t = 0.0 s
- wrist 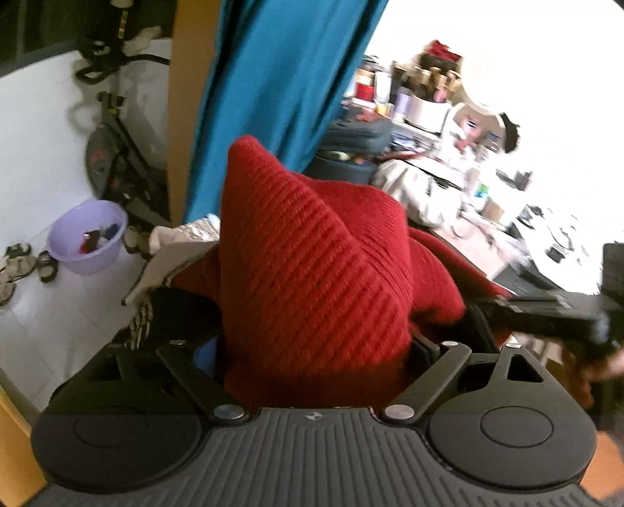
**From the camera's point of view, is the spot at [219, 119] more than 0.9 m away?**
Nope

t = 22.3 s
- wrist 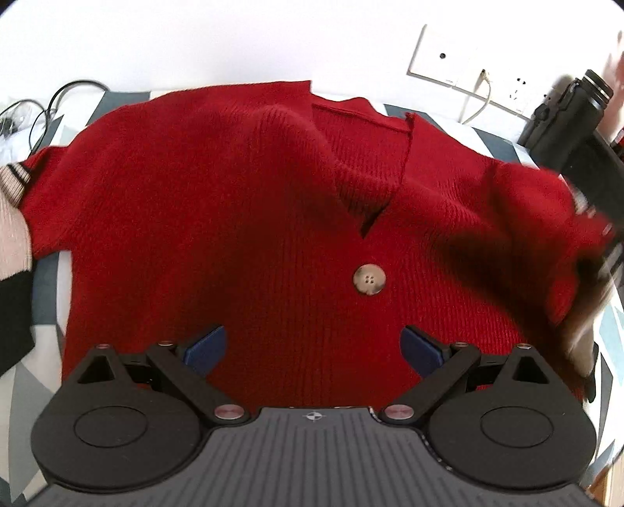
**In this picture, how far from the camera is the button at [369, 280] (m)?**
About 0.207 m

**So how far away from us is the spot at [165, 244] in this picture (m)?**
About 0.198 m

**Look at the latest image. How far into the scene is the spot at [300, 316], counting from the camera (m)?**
About 0.186 m

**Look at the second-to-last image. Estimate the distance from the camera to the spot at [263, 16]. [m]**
About 0.290 m

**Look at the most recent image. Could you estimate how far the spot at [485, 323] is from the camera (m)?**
About 0.203 m

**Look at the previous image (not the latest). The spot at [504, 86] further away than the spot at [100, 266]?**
Nope

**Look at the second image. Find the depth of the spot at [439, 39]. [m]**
About 0.312 m

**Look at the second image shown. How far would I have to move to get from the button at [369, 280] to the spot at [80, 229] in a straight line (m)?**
About 0.249 m

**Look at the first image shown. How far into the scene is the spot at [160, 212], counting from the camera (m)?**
About 1.234 m

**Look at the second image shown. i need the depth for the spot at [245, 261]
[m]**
About 0.194 m

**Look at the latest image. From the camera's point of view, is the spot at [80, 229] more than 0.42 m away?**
Nope

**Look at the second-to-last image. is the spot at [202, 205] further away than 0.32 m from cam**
Yep

